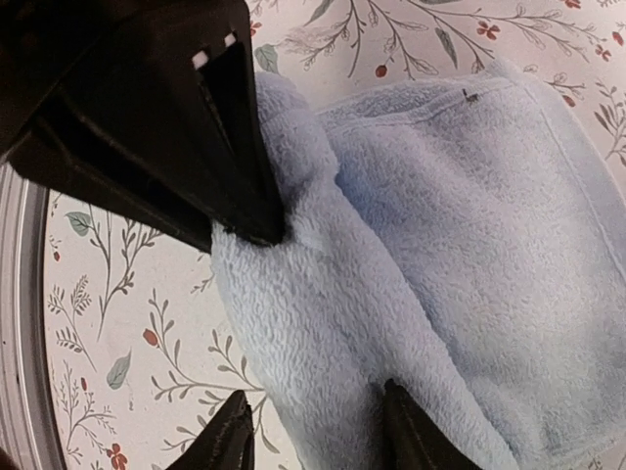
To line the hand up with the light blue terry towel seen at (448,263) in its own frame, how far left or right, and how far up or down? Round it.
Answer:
0.05 m to the right; 0.03 m up.
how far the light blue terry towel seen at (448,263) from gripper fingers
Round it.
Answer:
Roughly 0.07 m.
